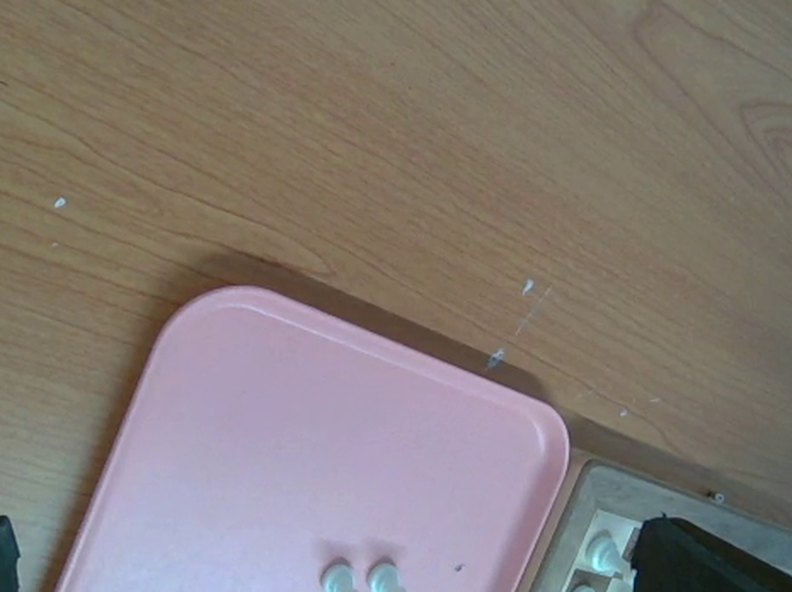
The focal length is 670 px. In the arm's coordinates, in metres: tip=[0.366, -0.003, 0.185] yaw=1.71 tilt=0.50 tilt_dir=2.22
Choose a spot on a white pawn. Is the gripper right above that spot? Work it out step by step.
White pawn: at (385, 584)
Spot straight below the gripper: (127, 332)
Gap right in the image ≈ 0.109 m
Gap up in the image ≈ -0.129 m
Image right, in the arm's axes = (cos(yaw), sin(yaw)) = (cos(1.71), sin(1.71)) = (-0.139, 0.990)
Image up, in the arm's axes = (-sin(yaw), cos(yaw)) = (-0.990, -0.139)
Move = gap right × image right + gap up × image up = 0.109 × (-0.139, 0.990) + (-0.129) × (-0.990, -0.139) = (0.113, 0.126) m
Goal = tip + move = (0.366, -0.003) + (0.113, 0.126) = (0.479, 0.123) m
Distance to move = √(0.113² + 0.126²) = 0.169 m
Lined up (within 0.02 m)? 0.169 ≥ 0.02, so no
